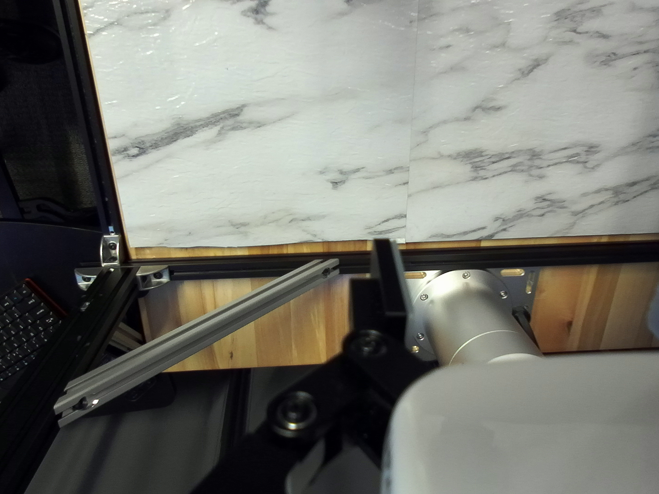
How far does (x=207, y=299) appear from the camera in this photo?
0.567m

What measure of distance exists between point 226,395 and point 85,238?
478 millimetres

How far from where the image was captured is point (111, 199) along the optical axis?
0.508 meters

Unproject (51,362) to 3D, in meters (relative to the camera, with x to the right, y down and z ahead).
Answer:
(-0.215, 0.089, 0.374)

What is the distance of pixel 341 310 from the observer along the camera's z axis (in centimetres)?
58.5

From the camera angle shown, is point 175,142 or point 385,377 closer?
point 385,377

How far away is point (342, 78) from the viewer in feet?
1.545

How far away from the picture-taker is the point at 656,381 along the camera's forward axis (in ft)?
0.238

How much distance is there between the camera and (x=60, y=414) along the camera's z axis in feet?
1.126

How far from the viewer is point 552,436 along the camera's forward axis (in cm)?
6.5

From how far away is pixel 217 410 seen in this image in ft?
3.293

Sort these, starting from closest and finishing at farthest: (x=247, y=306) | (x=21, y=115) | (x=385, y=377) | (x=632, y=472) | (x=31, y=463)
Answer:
(x=632, y=472), (x=385, y=377), (x=31, y=463), (x=247, y=306), (x=21, y=115)

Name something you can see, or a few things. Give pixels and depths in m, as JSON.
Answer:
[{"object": "grey metal brace", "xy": [203, 334], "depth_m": 0.417}]

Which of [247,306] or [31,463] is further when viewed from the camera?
[247,306]

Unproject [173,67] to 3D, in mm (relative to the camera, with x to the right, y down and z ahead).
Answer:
(-147, -170, 457)

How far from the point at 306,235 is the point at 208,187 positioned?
0.382 ft

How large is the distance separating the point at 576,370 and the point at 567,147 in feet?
1.669

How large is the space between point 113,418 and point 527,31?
0.977m
